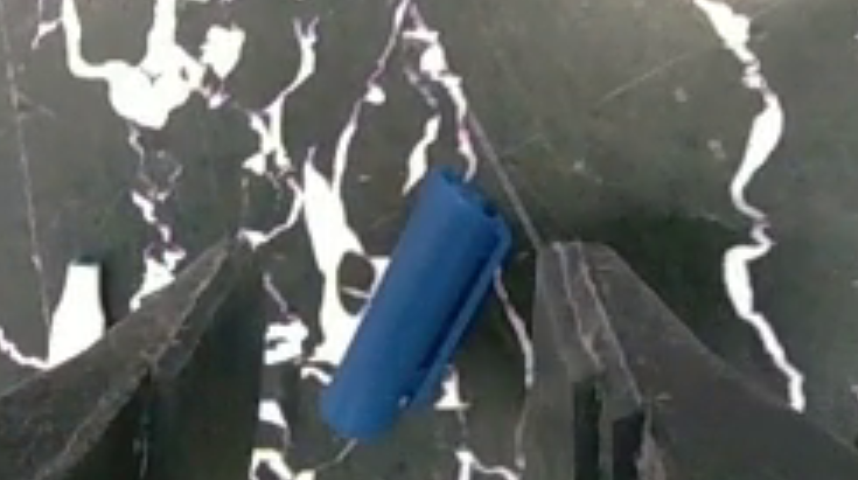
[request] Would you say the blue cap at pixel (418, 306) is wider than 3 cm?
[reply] No.
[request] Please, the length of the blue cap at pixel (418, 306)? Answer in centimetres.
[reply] 4.2 cm.
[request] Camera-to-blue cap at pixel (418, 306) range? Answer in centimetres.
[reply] 20.0 cm.
